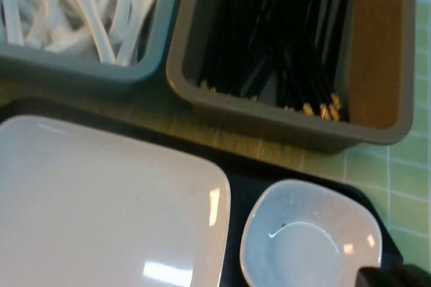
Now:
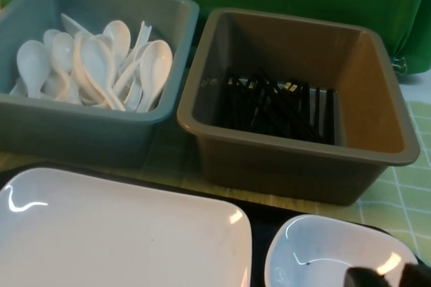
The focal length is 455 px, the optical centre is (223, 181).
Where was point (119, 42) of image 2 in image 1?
out of view
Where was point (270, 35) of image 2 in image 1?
out of view
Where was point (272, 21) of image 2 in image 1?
out of view
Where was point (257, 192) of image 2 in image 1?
[246, 136]
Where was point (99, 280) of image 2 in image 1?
[91, 237]
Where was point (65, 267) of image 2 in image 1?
[60, 223]
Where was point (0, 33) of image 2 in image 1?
out of view
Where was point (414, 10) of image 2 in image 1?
out of view
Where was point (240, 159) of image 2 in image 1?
[229, 118]
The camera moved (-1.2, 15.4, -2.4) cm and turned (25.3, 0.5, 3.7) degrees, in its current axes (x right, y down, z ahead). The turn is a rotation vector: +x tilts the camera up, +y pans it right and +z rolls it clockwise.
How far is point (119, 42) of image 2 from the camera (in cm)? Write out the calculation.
In image 1: out of view, so can't triangulate
Depth by eye ≈ 60.8 cm
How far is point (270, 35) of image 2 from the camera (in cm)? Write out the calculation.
In image 1: out of view, so can't triangulate
Depth by eye ≈ 63.7 cm
